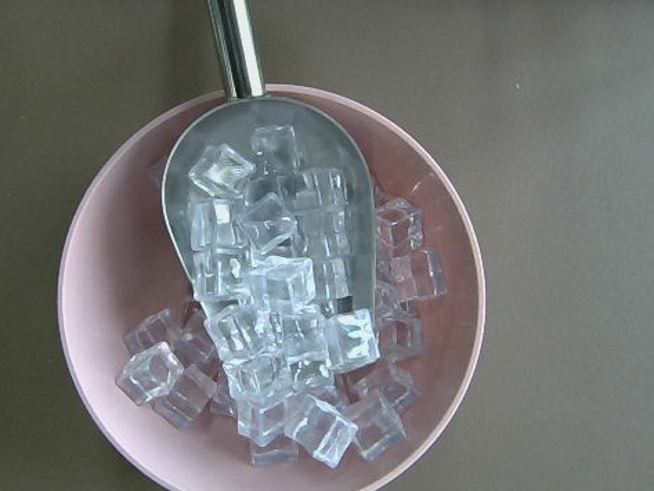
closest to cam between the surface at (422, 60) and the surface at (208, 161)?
That would be the surface at (208, 161).

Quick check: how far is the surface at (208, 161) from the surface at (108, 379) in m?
Best guess: 0.120 meters.

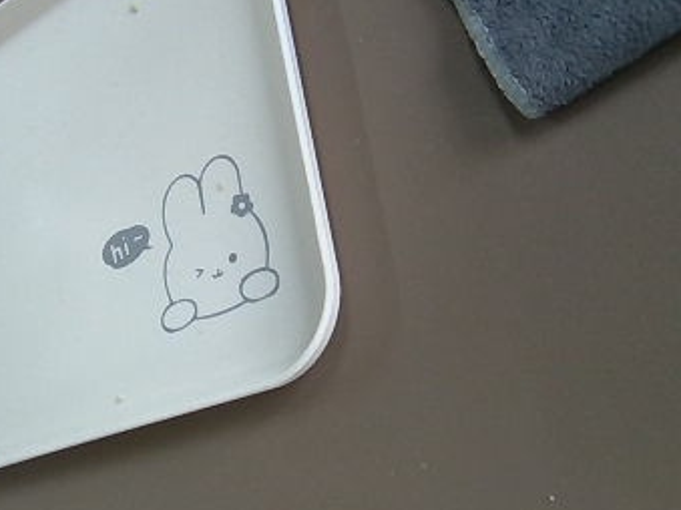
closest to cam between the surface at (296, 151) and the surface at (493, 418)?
That would be the surface at (493, 418).

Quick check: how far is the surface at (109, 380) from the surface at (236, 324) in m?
Best guess: 0.071 meters.

